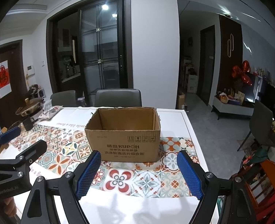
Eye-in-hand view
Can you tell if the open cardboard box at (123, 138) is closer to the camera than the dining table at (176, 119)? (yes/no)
Yes
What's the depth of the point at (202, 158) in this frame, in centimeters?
I'd say 36.6 centimeters.
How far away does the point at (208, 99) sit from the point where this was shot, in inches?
Depth: 97.6 inches.
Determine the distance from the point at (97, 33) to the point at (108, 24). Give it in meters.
~0.204 meters
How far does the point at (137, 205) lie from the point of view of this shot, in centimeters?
Depth: 23.5 centimeters.
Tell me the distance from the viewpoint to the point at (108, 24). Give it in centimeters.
The depth is 120.0 centimeters.
